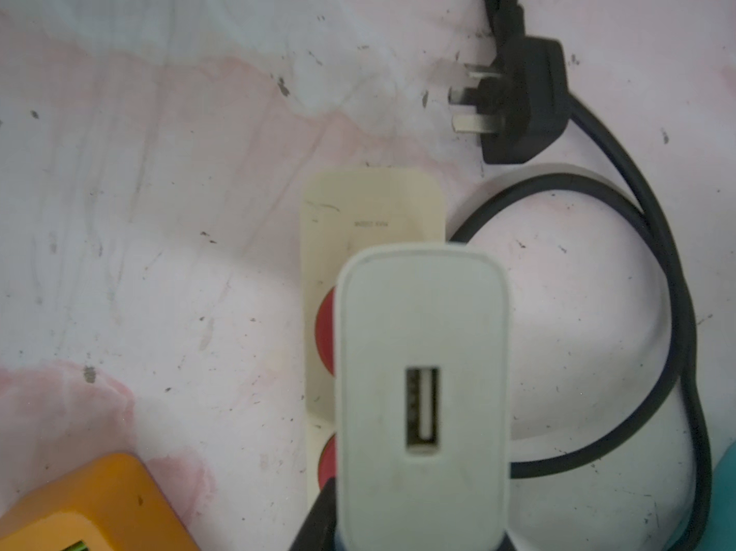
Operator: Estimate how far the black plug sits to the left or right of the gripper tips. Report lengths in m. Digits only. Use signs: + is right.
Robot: 0.041
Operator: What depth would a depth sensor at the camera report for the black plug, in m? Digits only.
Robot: 0.120
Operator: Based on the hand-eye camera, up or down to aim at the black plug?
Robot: up
